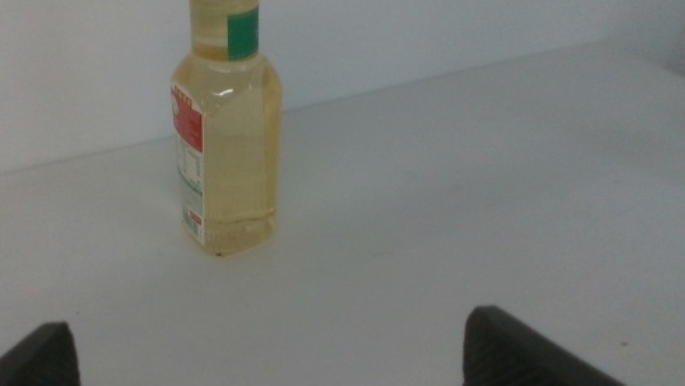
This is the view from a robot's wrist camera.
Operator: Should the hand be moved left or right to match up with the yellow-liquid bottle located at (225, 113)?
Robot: left
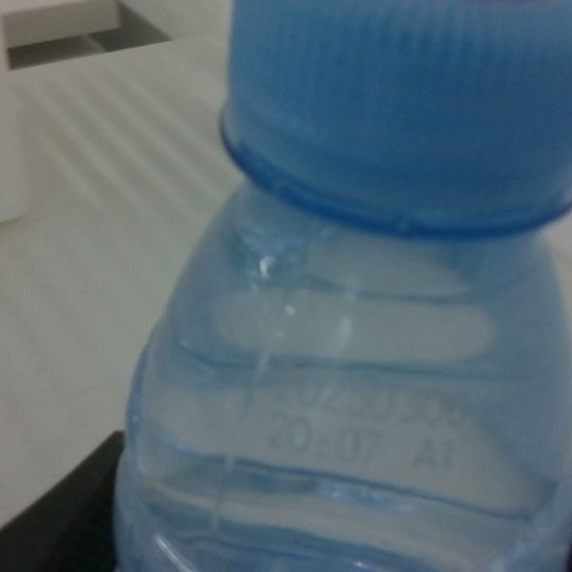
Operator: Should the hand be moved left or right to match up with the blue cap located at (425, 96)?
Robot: right
